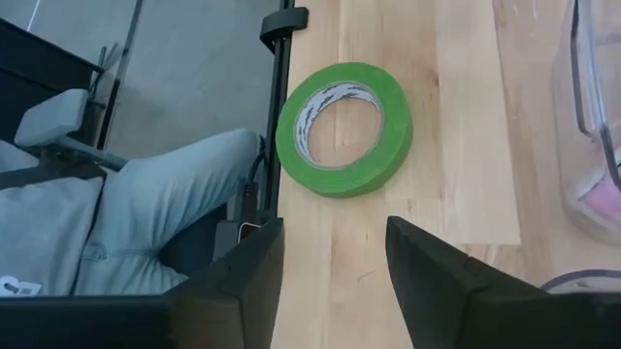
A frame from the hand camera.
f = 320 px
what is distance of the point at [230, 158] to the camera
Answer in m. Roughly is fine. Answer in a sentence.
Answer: Relative to the camera, the point at [230, 158] sits at a depth of 0.71 meters.
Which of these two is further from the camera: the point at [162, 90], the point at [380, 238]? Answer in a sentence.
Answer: Comparing the point at [162, 90] with the point at [380, 238], the object at greater depth is the point at [162, 90].
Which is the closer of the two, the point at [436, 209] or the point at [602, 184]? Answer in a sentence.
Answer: Of the point at [436, 209] and the point at [602, 184], the shallower in depth is the point at [602, 184].
